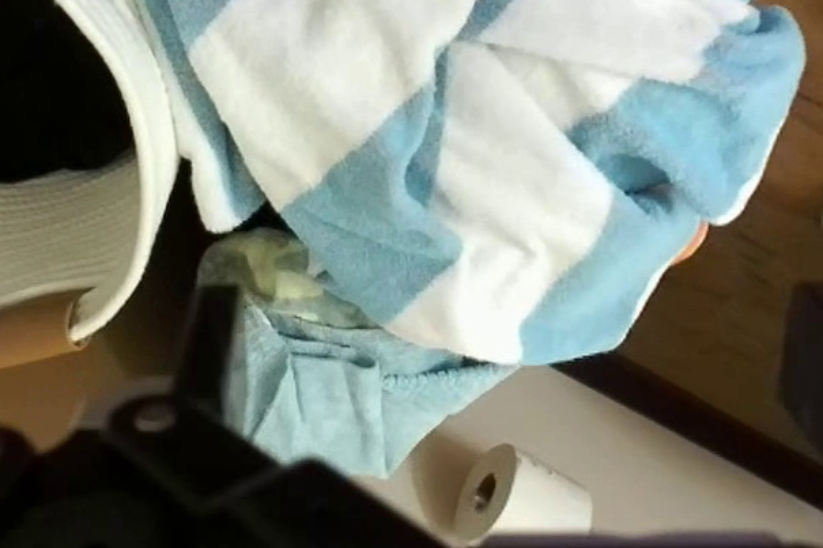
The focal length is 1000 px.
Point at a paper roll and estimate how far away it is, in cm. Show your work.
Position in the image: (524, 498)
Edge pixels: (460, 495), (579, 486)
Apparent size = sqrt((579 - 460)**2 + (495 - 486)**2) = 119 px
Actual size ~ 13.5 cm
Distance = focal length * actual size / apparent size = 1000 * 13.5 / 119 = 113.4 cm
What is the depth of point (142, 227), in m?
0.56
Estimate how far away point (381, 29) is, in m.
0.50
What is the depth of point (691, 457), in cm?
151.6
